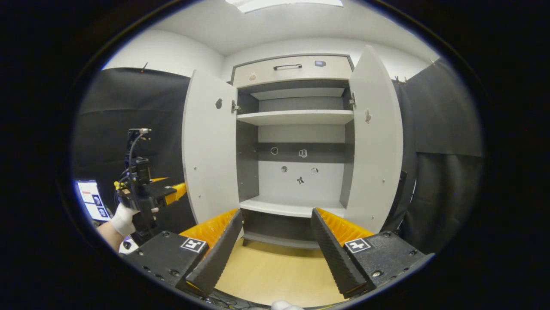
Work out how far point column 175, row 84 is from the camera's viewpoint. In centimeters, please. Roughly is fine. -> It's about 81 cm away.
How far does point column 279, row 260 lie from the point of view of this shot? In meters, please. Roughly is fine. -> 0.49 m or so.
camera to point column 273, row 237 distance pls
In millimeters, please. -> Depth: 579 mm.
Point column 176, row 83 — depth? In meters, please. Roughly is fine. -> Close to 0.82 m.
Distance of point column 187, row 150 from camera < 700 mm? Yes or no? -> Yes.
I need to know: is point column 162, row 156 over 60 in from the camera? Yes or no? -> No.
